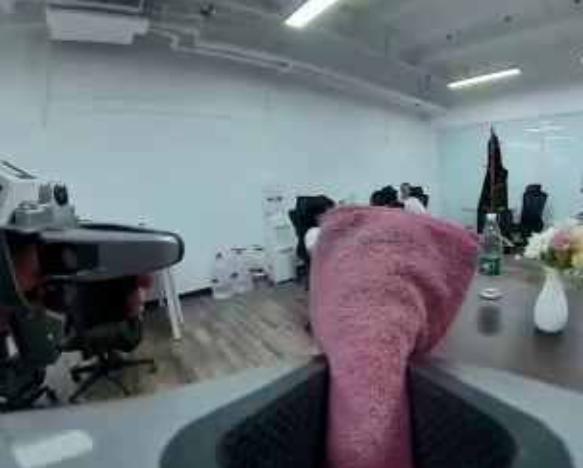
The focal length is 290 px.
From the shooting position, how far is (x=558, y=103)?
10.003 ft

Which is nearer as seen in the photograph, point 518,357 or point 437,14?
point 518,357

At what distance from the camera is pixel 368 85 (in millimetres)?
3816

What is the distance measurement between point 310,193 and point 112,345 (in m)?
2.918

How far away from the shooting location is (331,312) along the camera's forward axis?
0.105 metres

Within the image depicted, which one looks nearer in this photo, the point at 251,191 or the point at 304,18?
the point at 304,18

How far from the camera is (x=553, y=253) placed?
561mm

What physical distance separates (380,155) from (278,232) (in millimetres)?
2185

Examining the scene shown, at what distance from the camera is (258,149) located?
3.590 metres

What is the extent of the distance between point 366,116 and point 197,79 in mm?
2588

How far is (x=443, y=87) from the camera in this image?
462.8 centimetres

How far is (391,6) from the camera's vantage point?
2.952 metres

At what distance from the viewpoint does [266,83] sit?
3.555m

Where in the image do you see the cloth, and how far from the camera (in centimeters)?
(383, 299), 9.9 centimeters

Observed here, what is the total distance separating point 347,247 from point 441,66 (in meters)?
5.532

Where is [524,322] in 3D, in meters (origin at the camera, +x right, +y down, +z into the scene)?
(0.712, 0.299, 0.708)

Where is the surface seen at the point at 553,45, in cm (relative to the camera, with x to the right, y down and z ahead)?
(386.0, -296.1, 275.0)

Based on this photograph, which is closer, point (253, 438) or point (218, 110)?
point (253, 438)
